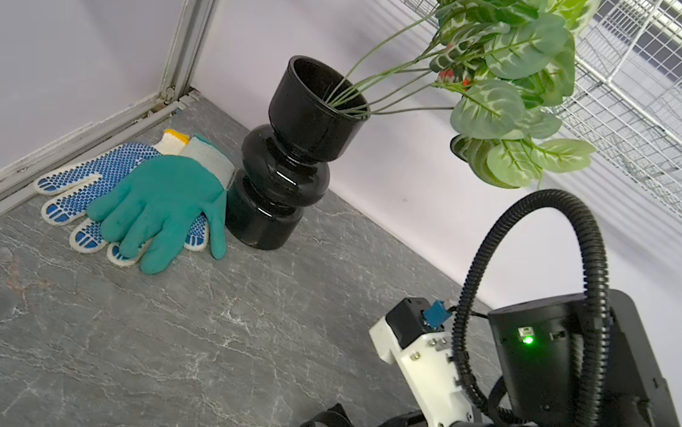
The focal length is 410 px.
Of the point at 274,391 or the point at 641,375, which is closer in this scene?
the point at 641,375

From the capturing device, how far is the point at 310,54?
631mm

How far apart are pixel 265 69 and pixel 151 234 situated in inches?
13.95

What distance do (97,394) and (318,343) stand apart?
22.5 centimetres

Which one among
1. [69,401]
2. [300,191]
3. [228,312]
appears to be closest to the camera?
[69,401]

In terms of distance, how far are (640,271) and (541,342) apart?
1.891ft

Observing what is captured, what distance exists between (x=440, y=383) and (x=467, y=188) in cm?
42.5

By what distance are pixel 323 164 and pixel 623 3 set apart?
1.228ft

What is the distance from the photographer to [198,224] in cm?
43.7

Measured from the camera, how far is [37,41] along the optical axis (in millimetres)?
356

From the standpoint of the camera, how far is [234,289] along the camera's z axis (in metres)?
0.41

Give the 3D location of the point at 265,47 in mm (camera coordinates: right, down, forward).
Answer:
(-118, -228, 636)

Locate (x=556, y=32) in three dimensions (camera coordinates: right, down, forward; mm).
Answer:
(154, -122, 350)

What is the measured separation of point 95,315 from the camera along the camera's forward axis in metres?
0.31

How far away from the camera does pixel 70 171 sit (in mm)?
385

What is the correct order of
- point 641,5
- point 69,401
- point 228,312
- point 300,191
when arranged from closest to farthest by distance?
1. point 69,401
2. point 228,312
3. point 300,191
4. point 641,5

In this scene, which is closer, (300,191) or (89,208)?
(89,208)

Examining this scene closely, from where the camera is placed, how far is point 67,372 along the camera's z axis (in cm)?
26.6

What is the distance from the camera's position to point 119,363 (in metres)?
0.29

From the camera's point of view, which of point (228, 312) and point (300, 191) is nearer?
point (228, 312)

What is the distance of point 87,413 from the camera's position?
10.08 inches

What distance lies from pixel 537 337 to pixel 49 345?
0.32m

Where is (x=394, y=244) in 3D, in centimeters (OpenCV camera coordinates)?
(7.9, 4.9, 67.0)
